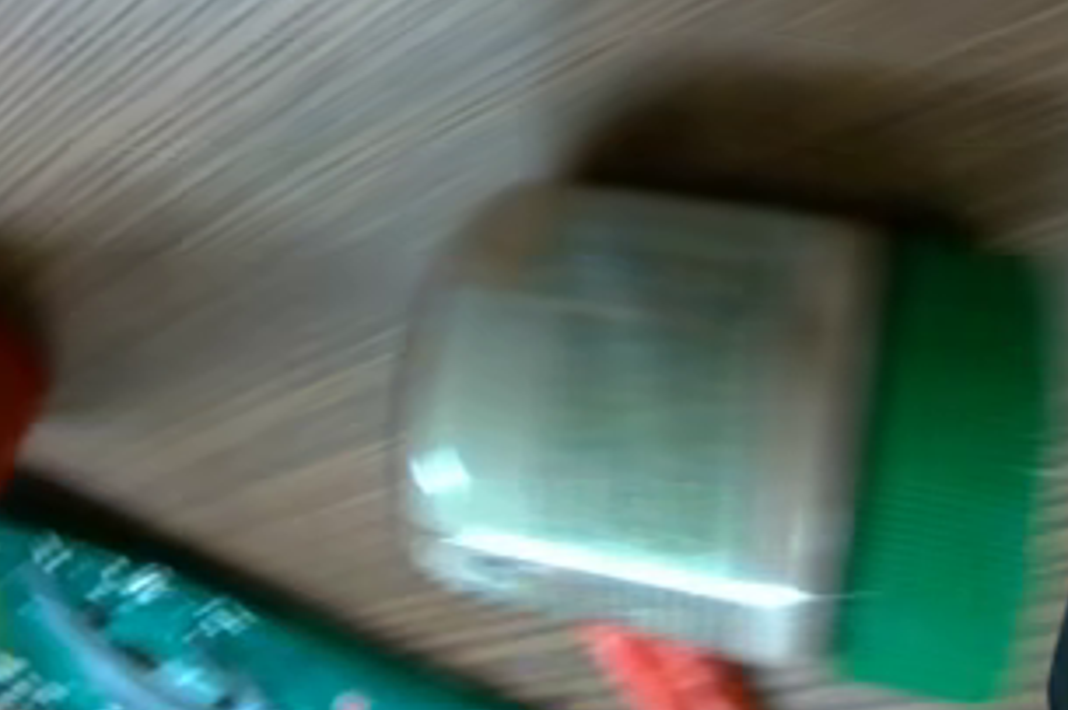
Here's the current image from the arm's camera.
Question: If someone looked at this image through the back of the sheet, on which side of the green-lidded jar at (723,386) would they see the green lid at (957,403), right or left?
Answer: left

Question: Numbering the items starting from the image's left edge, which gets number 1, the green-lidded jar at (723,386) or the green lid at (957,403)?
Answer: the green-lidded jar

